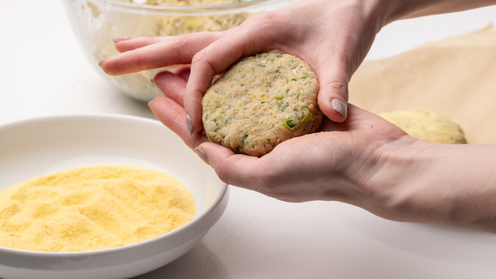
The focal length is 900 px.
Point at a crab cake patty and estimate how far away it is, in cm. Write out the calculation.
Pixel: (262, 104)
Edges: (203, 126), (318, 82)
Apparent size = sqrt((318 - 203)^2 + (126 - 82)^2) = 123 px
Physical size: about 7.5 cm
Distance from the camera = focal length * physical size / apparent size = 900 * 7.5 / 123 = 54.9 cm
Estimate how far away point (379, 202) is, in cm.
49.9
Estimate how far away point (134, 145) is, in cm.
64.7
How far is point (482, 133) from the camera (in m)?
0.699
